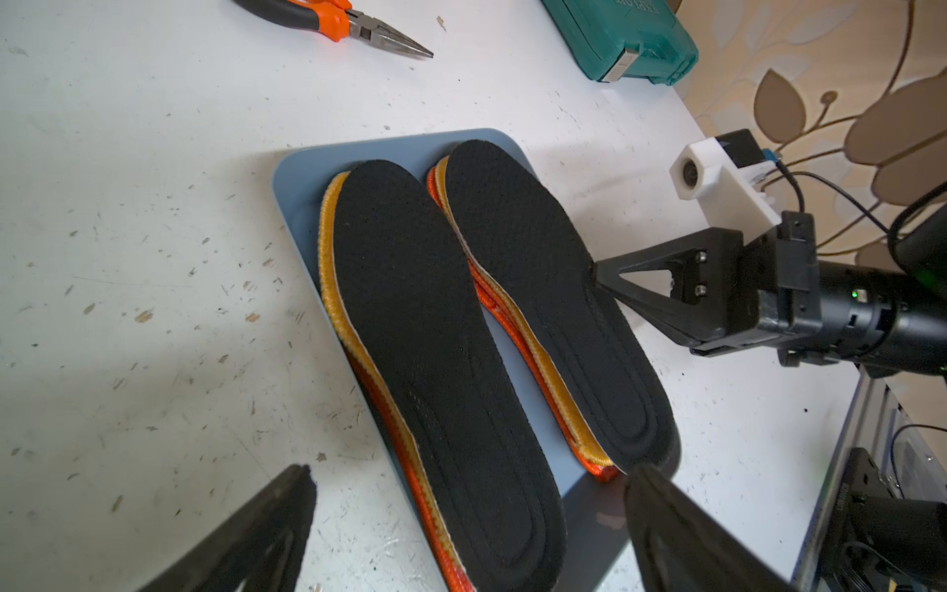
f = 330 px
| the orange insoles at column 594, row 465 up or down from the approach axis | down |
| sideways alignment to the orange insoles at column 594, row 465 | 8.4 cm to the right |
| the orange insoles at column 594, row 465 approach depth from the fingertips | 9.1 cm |
